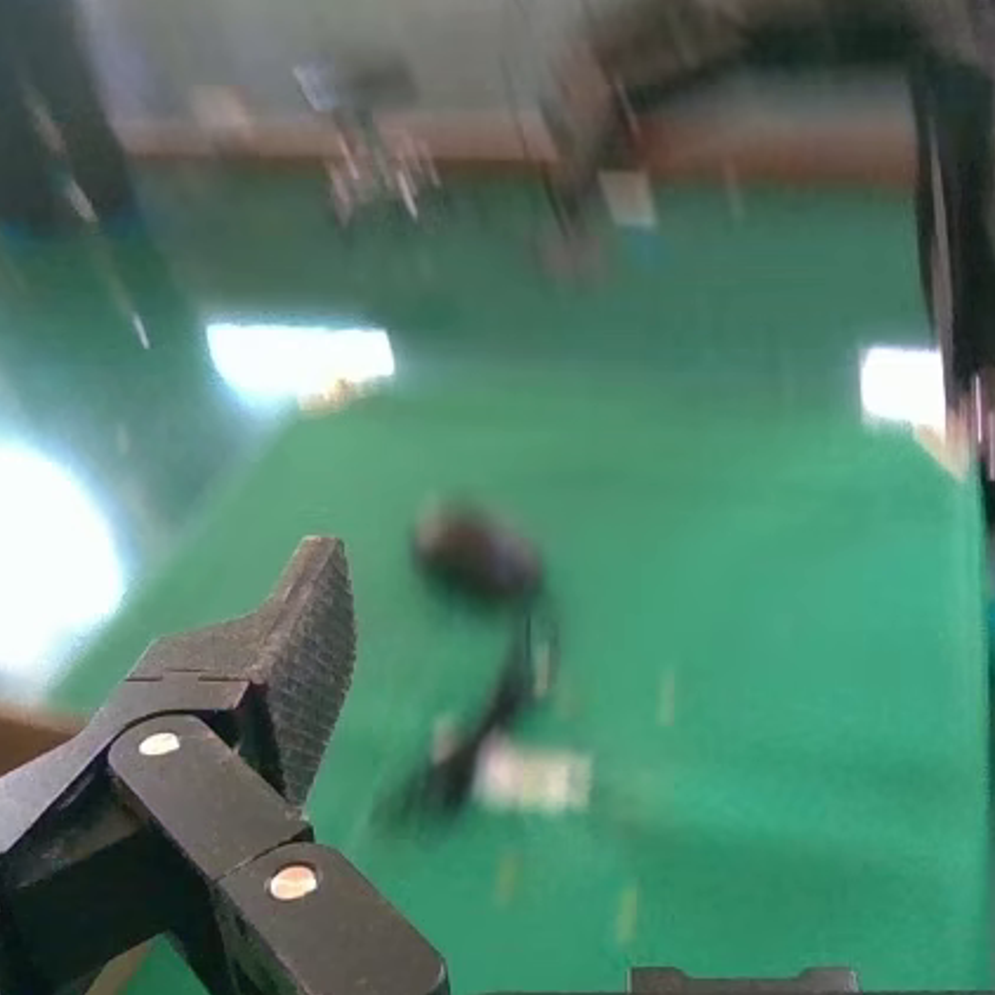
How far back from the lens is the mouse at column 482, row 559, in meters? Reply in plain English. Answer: The mouse at column 482, row 559 lies at roughly 0.709 m from the camera.
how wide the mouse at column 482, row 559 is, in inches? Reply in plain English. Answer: The width across the mouse at column 482, row 559 works out to 2.3 in.
